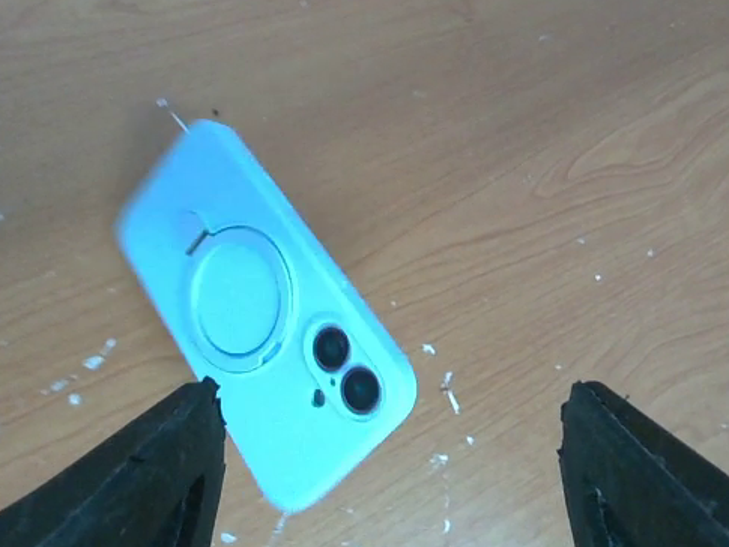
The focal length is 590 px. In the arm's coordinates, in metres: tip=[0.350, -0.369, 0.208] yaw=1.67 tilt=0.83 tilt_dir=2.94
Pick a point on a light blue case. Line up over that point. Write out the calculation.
Light blue case: at (244, 286)
Spot straight below the gripper: (284, 421)
Offset right in the image ≈ -0.017 m
Offset up in the image ≈ 0.048 m
Image right, in the arm's axes = (cos(yaw), sin(yaw)) = (cos(1.67), sin(1.67)) = (-0.099, 0.995)
Image up, in the arm's axes = (-sin(yaw), cos(yaw)) = (-0.995, -0.099)
Move = offset right * image right + offset up * image up = -0.017 * (-0.099, 0.995) + 0.048 * (-0.995, -0.099) = (-0.046, -0.022) m
New position = tip + move = (0.350, -0.369) + (-0.046, -0.022) = (0.304, -0.391) m
Distance to move = sqrt((-0.046)^2 + (-0.022)^2) = 0.051 m
Lined up to begin with (within 0.02 m)? 0.051 >= 0.02, so no
